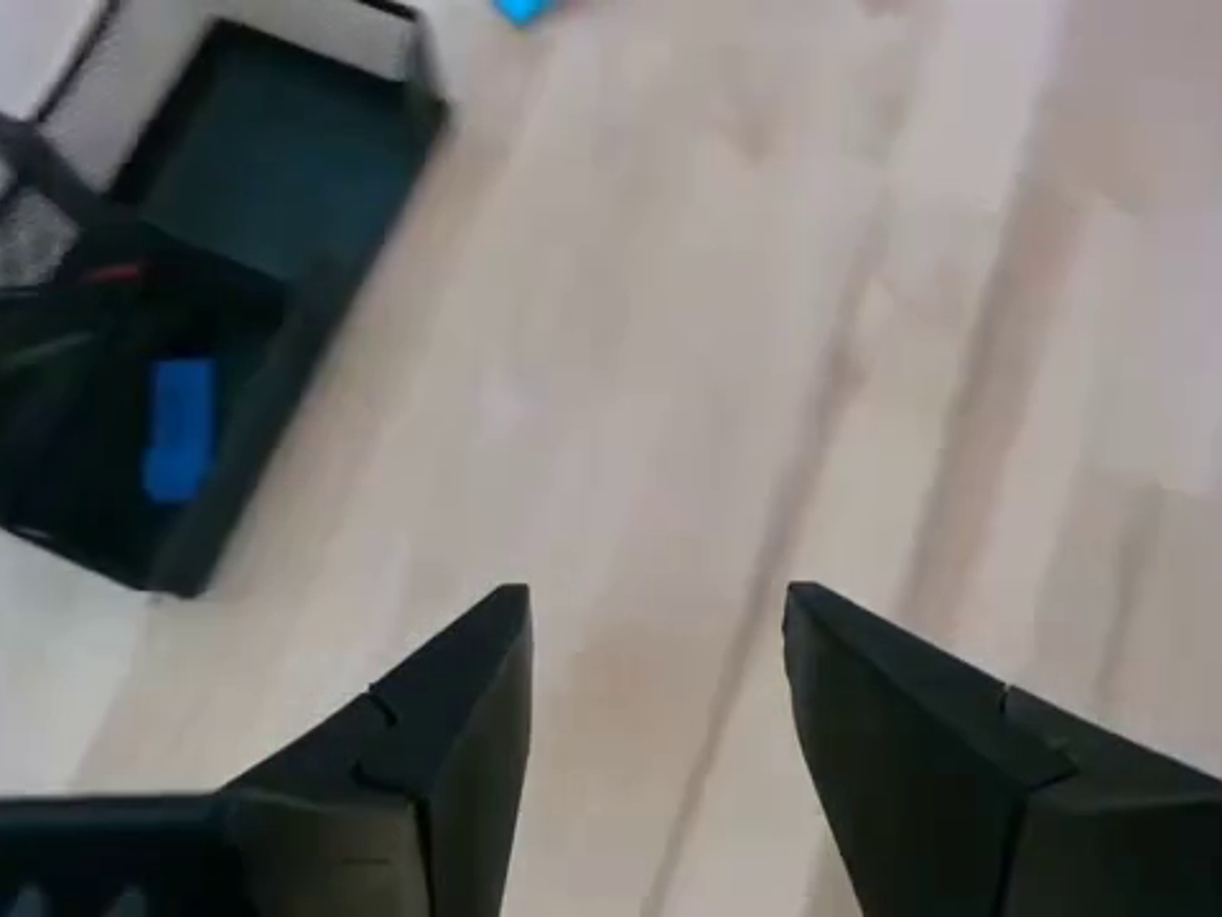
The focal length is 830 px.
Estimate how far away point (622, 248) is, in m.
0.310
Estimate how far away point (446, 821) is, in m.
0.065
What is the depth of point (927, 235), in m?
0.310
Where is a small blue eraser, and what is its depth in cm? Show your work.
Position in the image: (187, 378)
Endpoints: (173, 502), (188, 360)
Apparent span = √((188 - 173)² + (502 - 360)²) = 143 px
True span ≈ 5.1 cm
Depth = focal length × true span / apparent span = 830 × 5.1 / 143 = 29.6 cm
